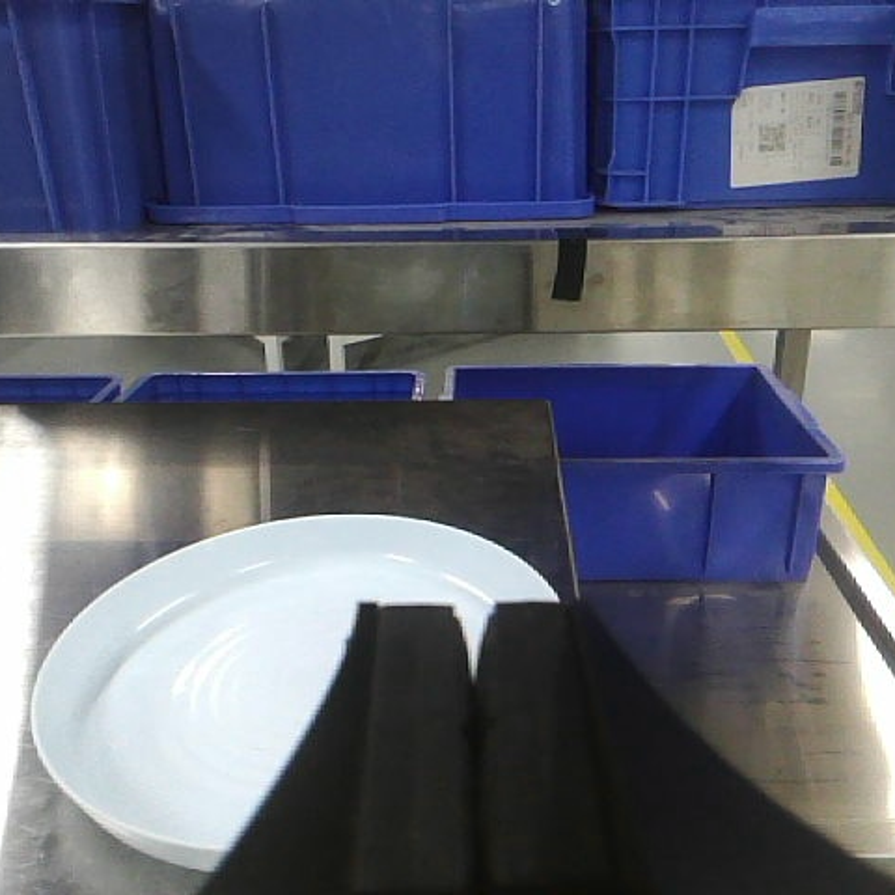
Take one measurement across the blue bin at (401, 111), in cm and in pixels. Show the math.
Physical size ≈ 33.0 cm
Endpoints: (161, 111), (584, 111)
Apparent size = 584 − 161 = 423 px
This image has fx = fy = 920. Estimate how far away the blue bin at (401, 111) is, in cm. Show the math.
Distance from the camera = focal length × physical size ÷ apparent size = 920 × 33.0 ÷ 423 = 71.8 cm
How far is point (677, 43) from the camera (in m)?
0.709
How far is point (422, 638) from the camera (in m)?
0.106
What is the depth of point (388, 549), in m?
0.414
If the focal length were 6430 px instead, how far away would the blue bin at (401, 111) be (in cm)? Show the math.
Distance from the camera = focal length × physical size ÷ apparent size = 6430 × 33.0 ÷ 423 = 501.6 cm
